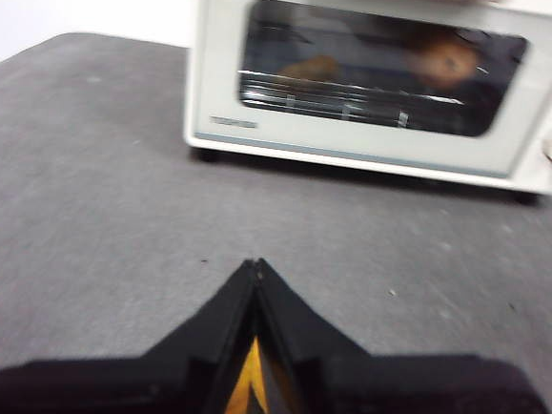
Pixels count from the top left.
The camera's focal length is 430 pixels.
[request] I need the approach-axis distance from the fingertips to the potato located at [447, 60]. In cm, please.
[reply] Approx. 25.3 centimeters
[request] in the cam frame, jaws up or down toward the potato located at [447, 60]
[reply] Up
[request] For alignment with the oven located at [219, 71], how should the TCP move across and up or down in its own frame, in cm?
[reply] 3.0 centimeters to the left; 3.4 centimeters up
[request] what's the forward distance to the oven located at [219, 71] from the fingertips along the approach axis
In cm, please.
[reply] Approx. 26.5 centimeters
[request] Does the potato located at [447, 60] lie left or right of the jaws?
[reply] Right
